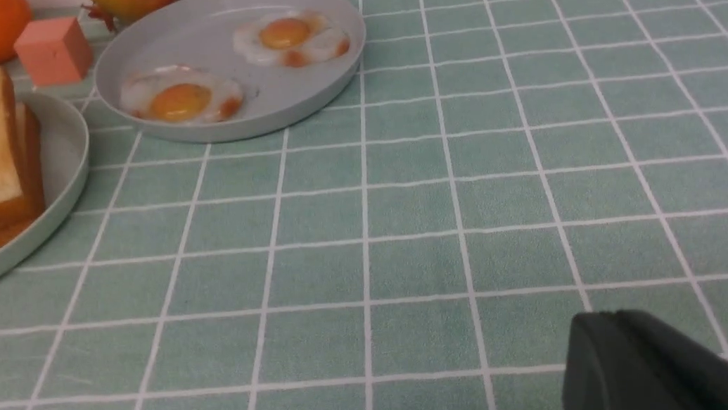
Prompt: Which is the closer of the two, the surface at (71,20) or the surface at (348,151)?
Response: surface at (348,151)

Prompt: Please tell me the depth of the surface at (722,405) as seen from the camera. Measure in m. Number only.
Response: 0.084

Prompt: How far is the surface at (97,53) located from the surface at (330,151)? Measure in m. Number only.
Response: 0.241

Prompt: Give me the depth of the surface at (172,15). Measure in m. Number only.
Response: 0.493

Prompt: For the surface at (528,172) and the surface at (97,53), which is farther from the camera?
Response: surface at (97,53)

Prompt: what is distance of the surface at (330,151) to the camera
Measure in m. Number only.
Response: 0.375

